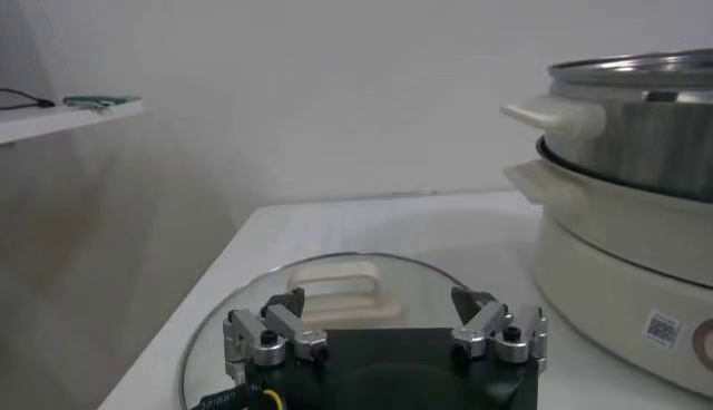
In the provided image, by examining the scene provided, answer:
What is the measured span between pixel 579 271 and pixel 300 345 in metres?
0.250

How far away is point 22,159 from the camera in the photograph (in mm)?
672

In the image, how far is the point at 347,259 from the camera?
470 mm

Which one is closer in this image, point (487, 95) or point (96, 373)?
point (487, 95)

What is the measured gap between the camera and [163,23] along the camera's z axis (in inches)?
22.43

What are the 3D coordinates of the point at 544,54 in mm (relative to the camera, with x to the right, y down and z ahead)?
(287, -240, 565)

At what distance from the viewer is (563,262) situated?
31.9cm

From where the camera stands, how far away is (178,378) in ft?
1.029

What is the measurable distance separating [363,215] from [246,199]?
235mm

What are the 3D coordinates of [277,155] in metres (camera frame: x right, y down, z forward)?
(-0.146, -0.094, 0.650)

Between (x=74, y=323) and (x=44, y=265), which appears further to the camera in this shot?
(x=74, y=323)

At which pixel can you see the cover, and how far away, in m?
(335,284), 0.323 m

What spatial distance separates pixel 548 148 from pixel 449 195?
1.051 feet

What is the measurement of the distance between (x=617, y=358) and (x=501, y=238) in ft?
0.721

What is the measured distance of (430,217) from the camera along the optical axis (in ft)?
1.886

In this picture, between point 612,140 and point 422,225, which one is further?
point 422,225

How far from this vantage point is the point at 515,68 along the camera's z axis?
1.889 ft

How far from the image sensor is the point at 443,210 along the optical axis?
1.964 feet
